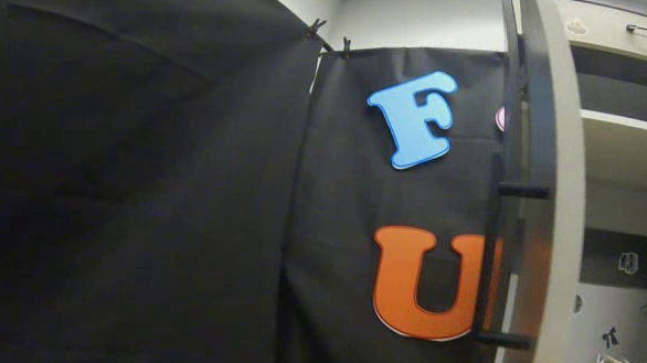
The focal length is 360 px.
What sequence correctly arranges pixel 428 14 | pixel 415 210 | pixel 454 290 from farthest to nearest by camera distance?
pixel 428 14
pixel 415 210
pixel 454 290

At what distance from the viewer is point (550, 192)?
0.532ft

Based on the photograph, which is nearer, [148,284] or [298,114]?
[148,284]

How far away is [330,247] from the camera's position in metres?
0.905

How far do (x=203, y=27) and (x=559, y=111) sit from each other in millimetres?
828

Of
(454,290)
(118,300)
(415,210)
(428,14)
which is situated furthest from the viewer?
(428,14)

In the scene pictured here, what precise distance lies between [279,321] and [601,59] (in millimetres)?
1003

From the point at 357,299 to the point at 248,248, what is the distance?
0.310 metres

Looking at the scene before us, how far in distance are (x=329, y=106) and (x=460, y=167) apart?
1.525ft

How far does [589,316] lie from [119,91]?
40.59 inches

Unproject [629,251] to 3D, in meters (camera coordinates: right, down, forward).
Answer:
(0.572, 0.108, 0.468)

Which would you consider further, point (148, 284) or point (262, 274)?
point (262, 274)

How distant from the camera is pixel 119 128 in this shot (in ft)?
1.995

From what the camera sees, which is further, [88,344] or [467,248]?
[467,248]

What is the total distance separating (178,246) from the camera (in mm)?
690

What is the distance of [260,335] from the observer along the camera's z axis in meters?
0.807

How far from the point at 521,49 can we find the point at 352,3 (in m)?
1.799

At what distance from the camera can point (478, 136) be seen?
932 millimetres

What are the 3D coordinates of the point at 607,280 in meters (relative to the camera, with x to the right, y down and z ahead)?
(0.527, 0.177, 0.475)

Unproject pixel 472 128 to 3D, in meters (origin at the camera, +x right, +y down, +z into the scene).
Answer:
(0.414, -0.192, 0.949)

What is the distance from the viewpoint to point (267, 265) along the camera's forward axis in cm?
87.9

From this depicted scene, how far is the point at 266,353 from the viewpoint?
80.7 cm

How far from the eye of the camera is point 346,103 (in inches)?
44.41
